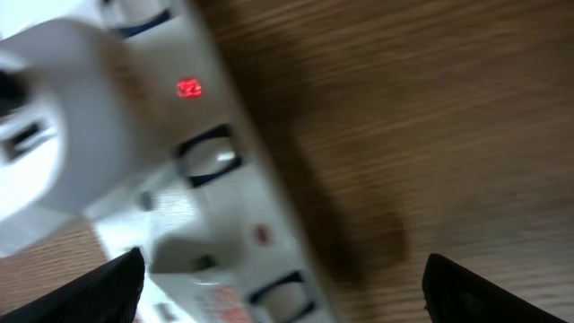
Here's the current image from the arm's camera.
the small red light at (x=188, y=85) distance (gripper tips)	6.6 cm
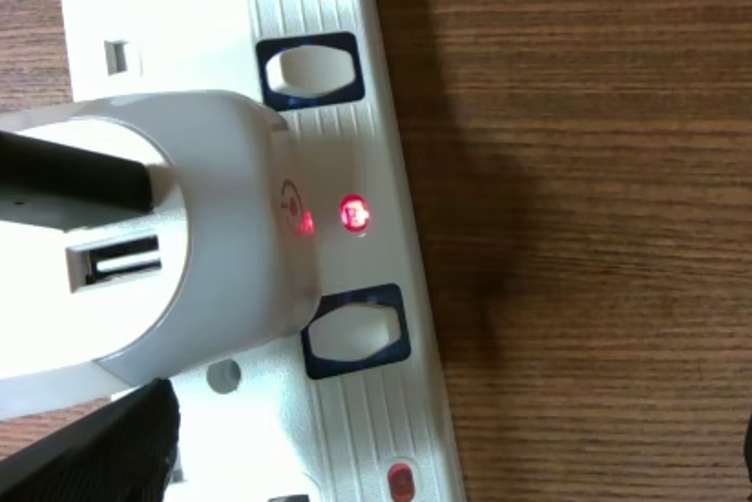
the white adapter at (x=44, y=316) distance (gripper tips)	6.5 cm
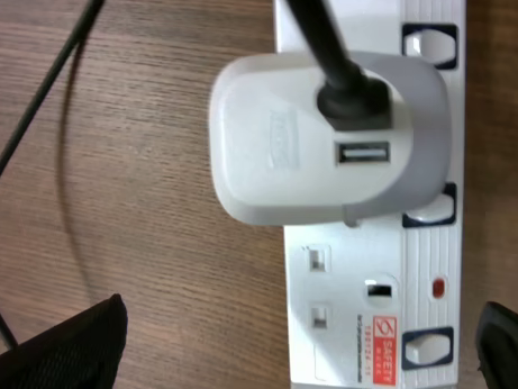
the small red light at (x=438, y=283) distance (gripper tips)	6.2 cm
